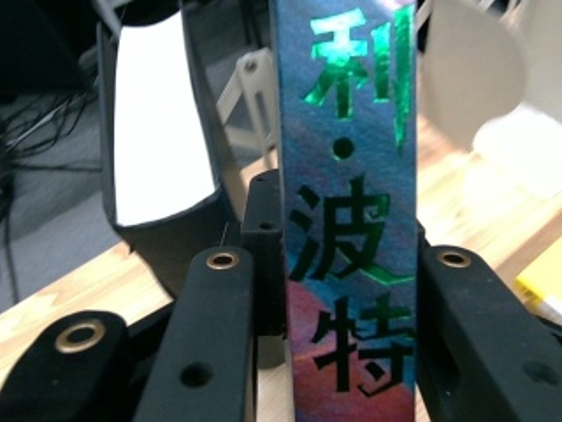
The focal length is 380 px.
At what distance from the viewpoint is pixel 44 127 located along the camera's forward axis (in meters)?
1.610

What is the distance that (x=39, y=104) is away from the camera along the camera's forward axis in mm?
1691

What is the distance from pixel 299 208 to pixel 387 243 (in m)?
0.016

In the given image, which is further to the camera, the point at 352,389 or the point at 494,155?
the point at 494,155

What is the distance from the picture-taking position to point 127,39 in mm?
207

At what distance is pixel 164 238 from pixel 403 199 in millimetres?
97

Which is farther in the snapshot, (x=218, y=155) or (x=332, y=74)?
(x=218, y=155)

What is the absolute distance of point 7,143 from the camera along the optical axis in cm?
152.3

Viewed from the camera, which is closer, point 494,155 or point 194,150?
point 194,150

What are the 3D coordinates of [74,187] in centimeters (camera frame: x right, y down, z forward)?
(-73.8, -8.5, 137.9)

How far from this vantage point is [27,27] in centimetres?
129.4

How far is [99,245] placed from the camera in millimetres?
1215

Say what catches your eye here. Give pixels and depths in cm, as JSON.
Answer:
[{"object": "held book", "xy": [346, 211], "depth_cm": 6.3}, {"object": "dark-edged white panel", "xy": [160, 139], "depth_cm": 15.5}]

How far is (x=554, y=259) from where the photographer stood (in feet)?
0.848

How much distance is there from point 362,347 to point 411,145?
0.119 feet

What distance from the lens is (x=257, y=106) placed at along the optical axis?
0.308 meters

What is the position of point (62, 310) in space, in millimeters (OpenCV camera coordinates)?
(-202, 92, 356)

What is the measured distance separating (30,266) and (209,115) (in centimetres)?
129.6
